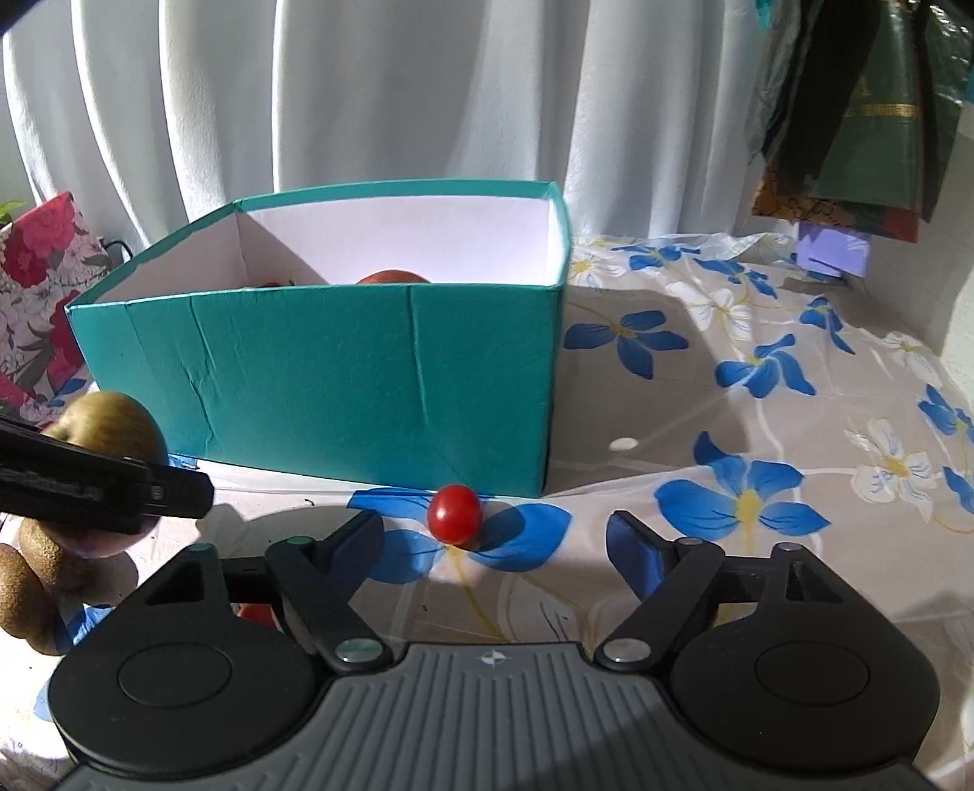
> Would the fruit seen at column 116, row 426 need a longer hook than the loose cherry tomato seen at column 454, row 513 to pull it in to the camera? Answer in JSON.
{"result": "no"}
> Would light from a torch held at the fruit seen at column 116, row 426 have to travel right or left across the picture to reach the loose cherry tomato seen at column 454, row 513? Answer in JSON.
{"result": "right"}
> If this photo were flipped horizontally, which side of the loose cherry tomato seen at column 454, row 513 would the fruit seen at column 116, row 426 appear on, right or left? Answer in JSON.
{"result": "right"}
